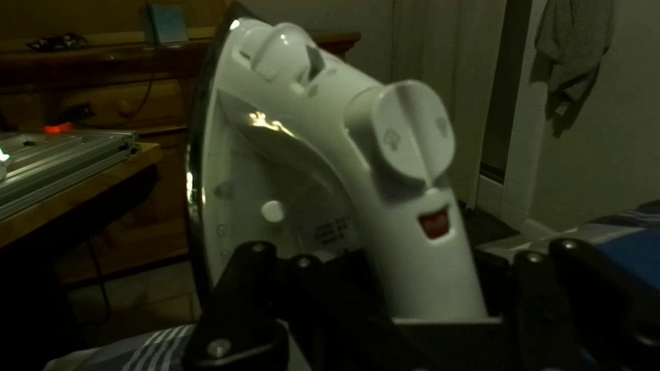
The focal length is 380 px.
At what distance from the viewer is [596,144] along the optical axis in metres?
1.270

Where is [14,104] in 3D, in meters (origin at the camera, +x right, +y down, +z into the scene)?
(-0.943, -0.246, 1.122)

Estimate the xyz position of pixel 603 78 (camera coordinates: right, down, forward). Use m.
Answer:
(0.861, -0.349, 1.206)

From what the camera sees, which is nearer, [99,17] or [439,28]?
[99,17]

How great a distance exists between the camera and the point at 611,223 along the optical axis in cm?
47.6

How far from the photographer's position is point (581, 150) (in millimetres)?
1325

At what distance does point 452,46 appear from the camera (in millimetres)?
1719

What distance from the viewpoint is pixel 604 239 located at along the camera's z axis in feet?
1.392

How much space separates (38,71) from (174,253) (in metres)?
0.792

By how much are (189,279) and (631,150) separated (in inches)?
62.37

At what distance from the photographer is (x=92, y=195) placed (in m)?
0.569

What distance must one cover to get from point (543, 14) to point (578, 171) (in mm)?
560

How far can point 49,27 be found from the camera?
4.119ft

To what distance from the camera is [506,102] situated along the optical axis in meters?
1.602

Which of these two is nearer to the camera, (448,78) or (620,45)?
(620,45)

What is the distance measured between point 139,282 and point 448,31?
168.7 cm

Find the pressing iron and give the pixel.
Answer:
[294,67]

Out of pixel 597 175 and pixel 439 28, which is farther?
pixel 439 28
